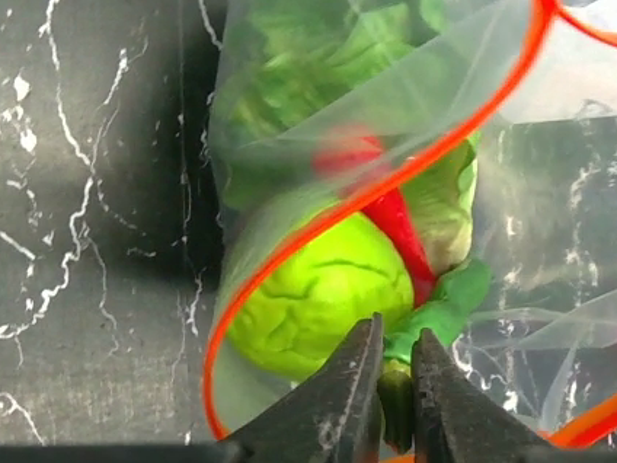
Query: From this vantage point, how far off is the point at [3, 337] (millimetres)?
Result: 283
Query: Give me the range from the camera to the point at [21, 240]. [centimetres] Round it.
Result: 29
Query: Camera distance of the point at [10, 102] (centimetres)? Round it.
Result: 28
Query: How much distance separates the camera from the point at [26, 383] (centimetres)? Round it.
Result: 29
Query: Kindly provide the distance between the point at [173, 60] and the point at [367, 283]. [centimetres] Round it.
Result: 18
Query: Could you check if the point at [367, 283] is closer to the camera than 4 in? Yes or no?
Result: no
